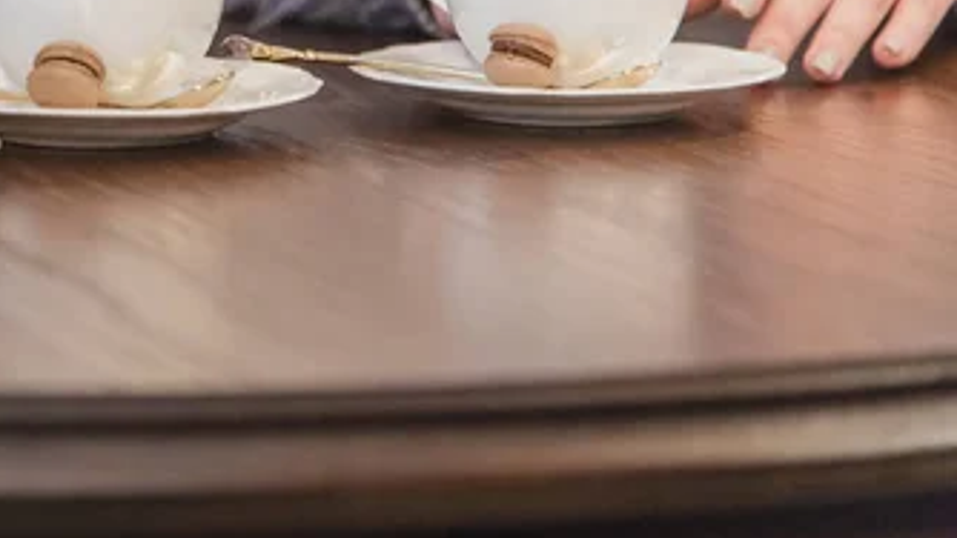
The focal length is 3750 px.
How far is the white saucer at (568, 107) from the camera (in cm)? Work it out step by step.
Edges: (352, 72), (784, 72)
Physical size parallel to the image plane: about 15.6 cm
Size in the image = 784 - 352 = 432 px
Depth = focal length * physical size / size in the image = 3750 * 15.6 / 432 = 135.4 cm
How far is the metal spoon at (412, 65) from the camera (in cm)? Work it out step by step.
Edges: (222, 48), (647, 81)
Physical size parallel to the image plane: about 16.1 cm
Size in the image = sqrt((647 - 222)^2 + (81 - 48)^2) = 426 px
Depth = focal length * physical size / size in the image = 3750 * 16.1 / 426 = 141.7 cm
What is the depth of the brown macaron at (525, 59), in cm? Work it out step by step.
Edges: (483, 61), (558, 61)
Physical size parallel to the image plane: about 2.7 cm
Size in the image = 558 - 483 = 75 px
Depth = focal length * physical size / size in the image = 3750 * 2.7 / 75 = 135.0 cm
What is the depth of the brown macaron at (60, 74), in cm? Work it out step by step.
Edges: (26, 76), (105, 76)
Physical size parallel to the image plane: about 2.7 cm
Size in the image = 105 - 26 = 79 px
Depth = focal length * physical size / size in the image = 3750 * 2.7 / 79 = 128.2 cm
